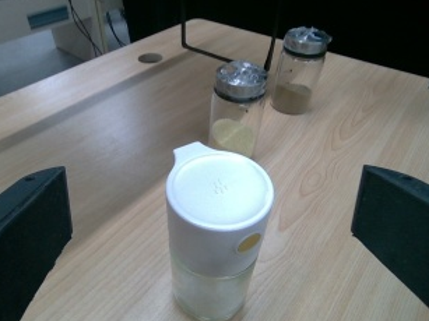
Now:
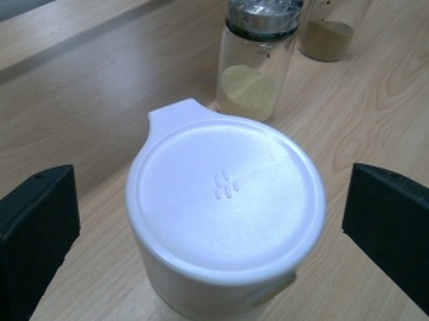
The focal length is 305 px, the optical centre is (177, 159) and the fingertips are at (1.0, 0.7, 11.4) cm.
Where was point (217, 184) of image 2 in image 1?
[215, 186]
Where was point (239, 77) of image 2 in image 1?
[225, 127]
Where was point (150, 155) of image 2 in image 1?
[177, 172]
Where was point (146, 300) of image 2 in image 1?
[163, 294]
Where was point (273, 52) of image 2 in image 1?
[250, 108]
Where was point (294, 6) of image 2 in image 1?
[261, 79]
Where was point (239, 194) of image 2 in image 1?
[228, 191]
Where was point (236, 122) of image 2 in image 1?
[226, 154]
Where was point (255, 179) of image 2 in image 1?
[235, 183]
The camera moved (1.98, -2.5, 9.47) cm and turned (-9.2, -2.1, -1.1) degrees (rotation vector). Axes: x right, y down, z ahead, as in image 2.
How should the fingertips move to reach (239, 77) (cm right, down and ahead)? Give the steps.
Same point in image 1: (225, 127)
Lens distortion: small
Without the rotation = (225, 127) rotated by (9.2, 2.1, 1.1) degrees = (239, 77)
Disparity in x = 239 - 239 = 0 px, too small to triangulate
Estimated depth: about 32.9 cm
Right of the camera = (x - centre x) * depth / focal length = (239 - 177) * 32.9 / 305 = 6.7 cm
Down from the camera = (y - centre y) * depth / focal length = (77 - 159) * 32.9 / 305 = -8.8 cm
From the fingertips = (right, down, depth) - fingertips = (6.7, -8.8, 32.9) - (1.0, 0.7, 11.4) = (5.7, -9.5, 21.5) cm
Between the fingers? no
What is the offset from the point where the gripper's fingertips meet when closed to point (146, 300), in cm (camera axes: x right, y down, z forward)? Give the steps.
Same point in image 1: (163, 294)
Lens distortion: small
Without the rotation = (163, 294) rotated by (9.2, 2.1, 1.1) degrees = (173, 239)
Disparity in y = 239 - 300 = -61 px
Pixels from centre = 239 - 159 = 80 px
Depth = (focal length * move down - pixels from centre * move ahead) / disparity = (305 * (-2.5) - 80 * 9.47) / (-61) = (-762.5 - 757.6) / (-61) = -1520.1 / (-61) = 24.9 cm
Right of the camera = (x - centre x) * depth / focal length = (146 - 177) * 24.9 / 305 = -2.5 cm
Down from the camera = (y - centre y) * depth / focal length = (300 - 159) * 24.9 / 305 = 11.5 cm
From the fingertips = (right, down, depth) - fingertips = (-2.5, 11.5, 24.9) - (1.0, 0.7, 11.4) = (-3.5, 10.8, 13.5) cm
Between the fingers? no
